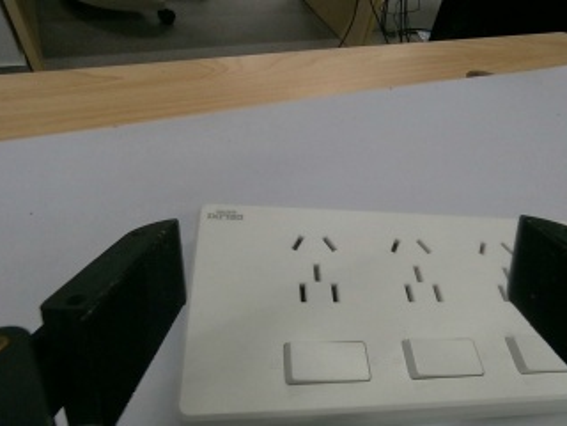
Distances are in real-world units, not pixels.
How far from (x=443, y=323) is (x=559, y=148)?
0.222 meters

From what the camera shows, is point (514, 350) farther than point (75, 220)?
No

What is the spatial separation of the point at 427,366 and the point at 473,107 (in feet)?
0.790

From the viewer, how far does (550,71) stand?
1.200 ft

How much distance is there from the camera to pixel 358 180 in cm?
22.9

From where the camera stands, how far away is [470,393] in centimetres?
13.1

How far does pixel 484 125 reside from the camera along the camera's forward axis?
0.940ft

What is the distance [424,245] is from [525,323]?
0.051 metres

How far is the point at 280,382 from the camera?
0.415ft

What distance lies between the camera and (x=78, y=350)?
6.2 centimetres

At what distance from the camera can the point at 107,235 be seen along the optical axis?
0.183 meters

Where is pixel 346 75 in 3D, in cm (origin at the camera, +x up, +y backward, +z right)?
(12.5, -34.6, 5.7)

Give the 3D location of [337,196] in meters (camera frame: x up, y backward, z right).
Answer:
(0.010, -0.218, 0.031)

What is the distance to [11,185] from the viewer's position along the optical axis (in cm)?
19.3

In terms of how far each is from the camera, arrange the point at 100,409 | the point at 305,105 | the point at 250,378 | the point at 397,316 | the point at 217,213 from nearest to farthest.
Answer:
the point at 100,409 → the point at 250,378 → the point at 397,316 → the point at 217,213 → the point at 305,105

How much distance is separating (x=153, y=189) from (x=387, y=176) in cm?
13.5

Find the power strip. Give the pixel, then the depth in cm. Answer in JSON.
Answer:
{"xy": [390, 300], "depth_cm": 15.1}

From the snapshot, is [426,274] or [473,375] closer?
[473,375]
